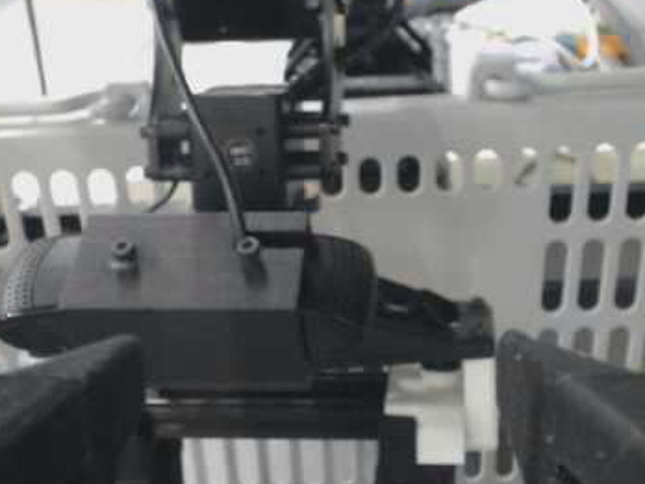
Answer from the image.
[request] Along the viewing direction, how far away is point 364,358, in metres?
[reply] Approximately 0.293 metres
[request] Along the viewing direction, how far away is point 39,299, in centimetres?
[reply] Approximately 28.7 centimetres
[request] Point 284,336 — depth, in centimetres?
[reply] Approximately 28.1 centimetres
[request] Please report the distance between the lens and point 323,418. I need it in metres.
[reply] Approximately 0.312 metres
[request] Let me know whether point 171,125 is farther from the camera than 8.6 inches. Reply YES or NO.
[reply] YES
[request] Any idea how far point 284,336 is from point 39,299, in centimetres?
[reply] Approximately 6.0 centimetres
